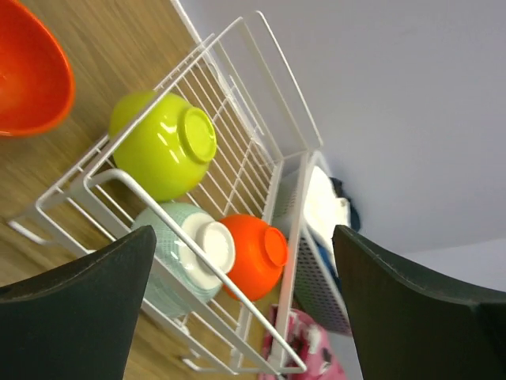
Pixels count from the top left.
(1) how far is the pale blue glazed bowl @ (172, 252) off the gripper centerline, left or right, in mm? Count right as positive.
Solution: -62
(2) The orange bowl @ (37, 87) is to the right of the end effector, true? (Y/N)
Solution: N
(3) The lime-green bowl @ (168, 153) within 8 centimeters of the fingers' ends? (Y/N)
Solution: N
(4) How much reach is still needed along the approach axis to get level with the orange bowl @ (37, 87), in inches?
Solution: 5.4
